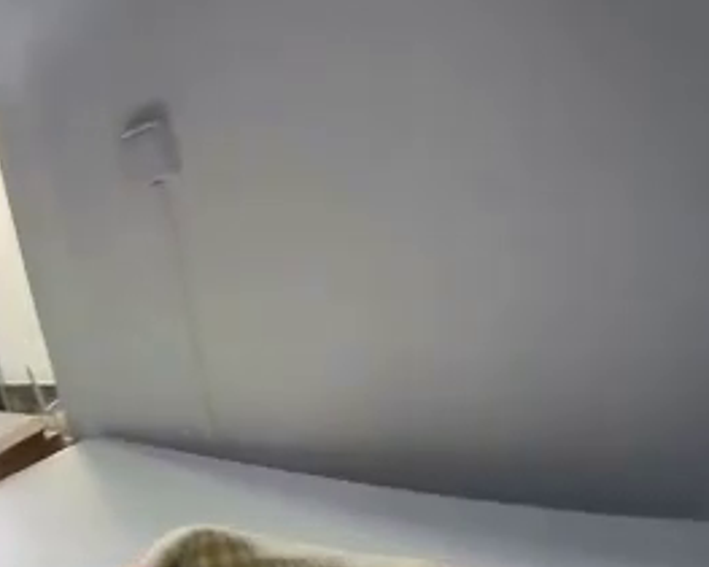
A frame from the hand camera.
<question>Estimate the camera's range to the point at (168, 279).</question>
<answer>Approximately 61.8 centimeters.</answer>
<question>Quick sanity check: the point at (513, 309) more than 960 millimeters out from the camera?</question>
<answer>no</answer>
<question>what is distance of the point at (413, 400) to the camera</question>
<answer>It's roughly 56.6 centimeters from the lens.</answer>
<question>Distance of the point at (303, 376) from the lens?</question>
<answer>About 59.2 centimeters.</answer>
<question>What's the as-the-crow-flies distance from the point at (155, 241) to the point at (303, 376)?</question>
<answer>Around 32.2 centimeters.</answer>
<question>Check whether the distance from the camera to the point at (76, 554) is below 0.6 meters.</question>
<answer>yes</answer>
